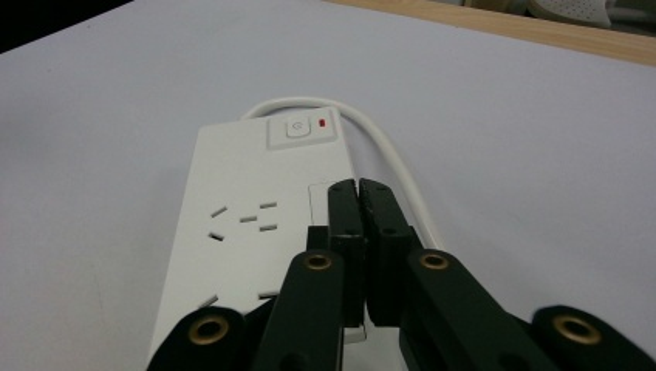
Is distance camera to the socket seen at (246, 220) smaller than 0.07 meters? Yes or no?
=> no
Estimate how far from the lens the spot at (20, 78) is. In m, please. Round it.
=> The depth is 0.33 meters.
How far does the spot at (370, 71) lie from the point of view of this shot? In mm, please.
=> It's 269 millimeters away.
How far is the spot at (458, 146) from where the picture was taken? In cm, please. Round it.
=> The camera is 20 centimeters from the spot at (458, 146).
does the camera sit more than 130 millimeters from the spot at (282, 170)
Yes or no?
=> yes
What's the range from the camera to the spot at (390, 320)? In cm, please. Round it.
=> Maybe 8 centimeters.
